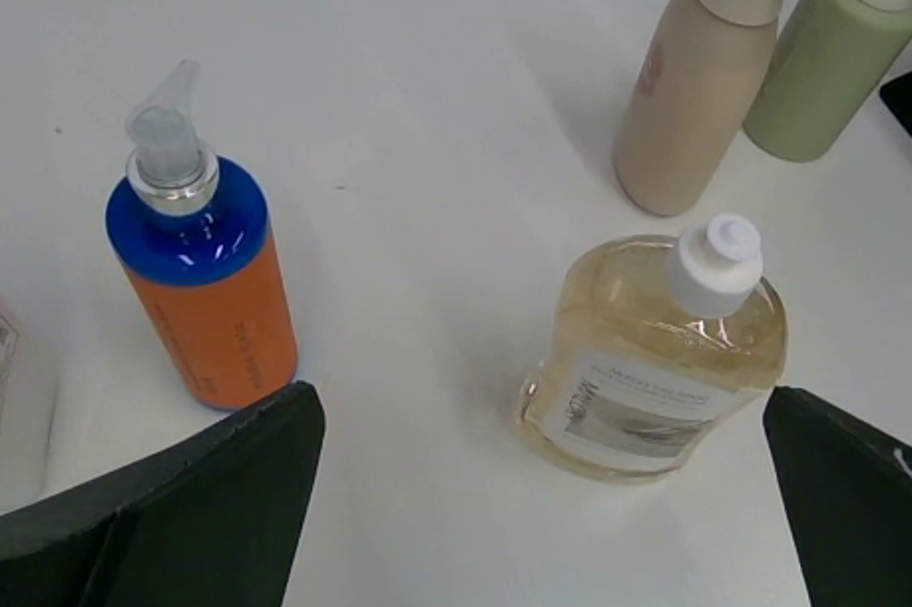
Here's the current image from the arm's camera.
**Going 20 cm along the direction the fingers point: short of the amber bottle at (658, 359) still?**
No

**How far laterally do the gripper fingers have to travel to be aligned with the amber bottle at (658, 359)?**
Right: 1.5 in

